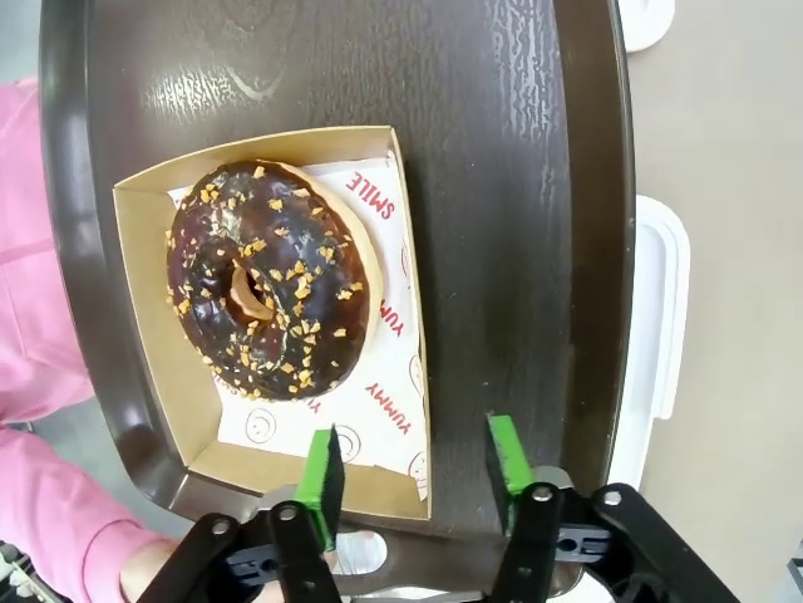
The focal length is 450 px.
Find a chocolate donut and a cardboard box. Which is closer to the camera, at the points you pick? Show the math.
Chocolate donut: pixel (274, 277), depth ≈ 14.0 cm
Cardboard box: pixel (185, 395), depth ≈ 20.0 cm
Depths: 14.0 < 20.0
Answer: chocolate donut
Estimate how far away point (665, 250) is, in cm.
29.2
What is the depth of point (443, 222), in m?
0.159
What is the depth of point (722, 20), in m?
0.234
